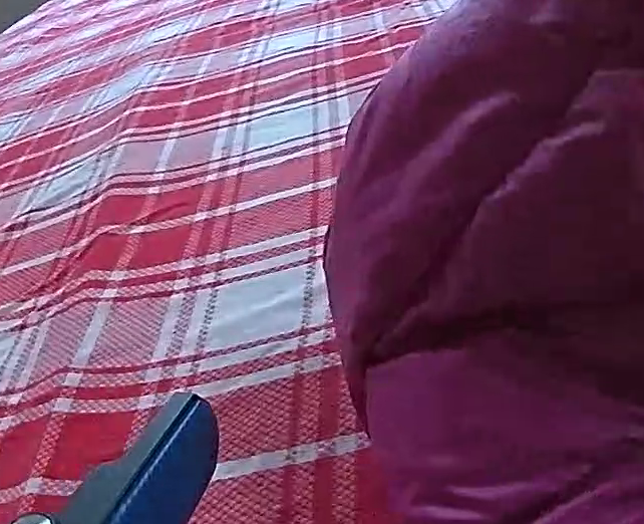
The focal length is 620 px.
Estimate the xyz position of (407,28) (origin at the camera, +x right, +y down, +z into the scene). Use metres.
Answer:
(0.070, -0.203, 0.509)

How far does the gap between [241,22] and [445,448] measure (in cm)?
63.5

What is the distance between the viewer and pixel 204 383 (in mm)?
245

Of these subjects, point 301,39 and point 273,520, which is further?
point 301,39

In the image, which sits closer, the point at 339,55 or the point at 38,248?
the point at 38,248

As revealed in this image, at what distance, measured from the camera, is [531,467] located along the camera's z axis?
94 mm

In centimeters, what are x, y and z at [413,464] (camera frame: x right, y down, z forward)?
(1.5, 3.5, 10.3)

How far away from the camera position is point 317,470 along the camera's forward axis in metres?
0.201

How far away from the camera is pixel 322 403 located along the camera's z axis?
0.222m

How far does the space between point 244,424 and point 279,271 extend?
0.087 metres

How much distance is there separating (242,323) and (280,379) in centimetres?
4.1

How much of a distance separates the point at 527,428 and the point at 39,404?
0.233 meters

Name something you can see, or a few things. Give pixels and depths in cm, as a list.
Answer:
- red plaid bed [72,176]: 43.6 cm

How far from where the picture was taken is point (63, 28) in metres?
0.937

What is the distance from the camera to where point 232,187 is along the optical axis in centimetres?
36.3

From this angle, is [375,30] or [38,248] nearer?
[38,248]

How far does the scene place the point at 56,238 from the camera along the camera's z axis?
372 millimetres

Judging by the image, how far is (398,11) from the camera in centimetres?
56.3
